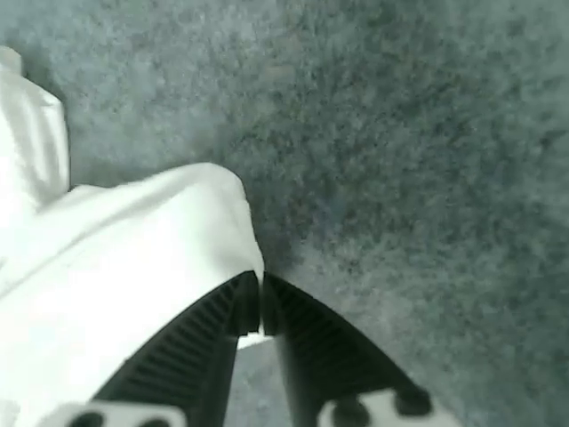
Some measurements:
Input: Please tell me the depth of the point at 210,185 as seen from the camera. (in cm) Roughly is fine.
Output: 13 centimeters
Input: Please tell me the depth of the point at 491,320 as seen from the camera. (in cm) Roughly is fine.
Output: 13 centimeters
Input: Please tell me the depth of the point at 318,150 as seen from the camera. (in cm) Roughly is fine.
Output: 14 centimeters
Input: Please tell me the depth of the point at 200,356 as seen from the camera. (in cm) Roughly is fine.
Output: 9 centimeters
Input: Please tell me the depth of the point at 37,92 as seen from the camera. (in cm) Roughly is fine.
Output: 15 centimeters
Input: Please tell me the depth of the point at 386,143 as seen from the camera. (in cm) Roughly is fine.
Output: 13 centimeters
